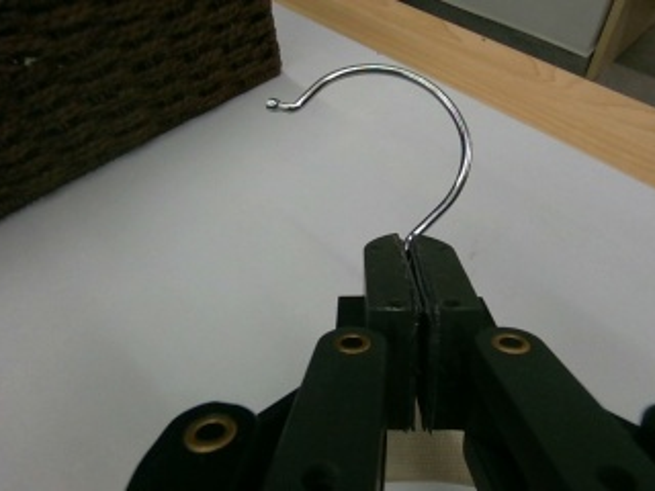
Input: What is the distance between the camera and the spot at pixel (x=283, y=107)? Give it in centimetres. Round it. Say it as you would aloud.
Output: Twenty-eight centimetres
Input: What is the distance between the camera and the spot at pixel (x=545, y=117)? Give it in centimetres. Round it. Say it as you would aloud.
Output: Twenty-eight centimetres
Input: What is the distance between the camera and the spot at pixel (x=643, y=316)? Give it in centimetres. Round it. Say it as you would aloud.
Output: Seventeen centimetres
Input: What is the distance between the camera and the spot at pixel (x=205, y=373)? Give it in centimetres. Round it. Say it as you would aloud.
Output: Eighteen centimetres
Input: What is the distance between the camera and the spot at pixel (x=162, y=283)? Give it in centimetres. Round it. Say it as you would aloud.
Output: Twenty-one centimetres
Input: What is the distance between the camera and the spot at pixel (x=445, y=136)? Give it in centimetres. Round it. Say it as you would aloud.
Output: Twenty-five centimetres
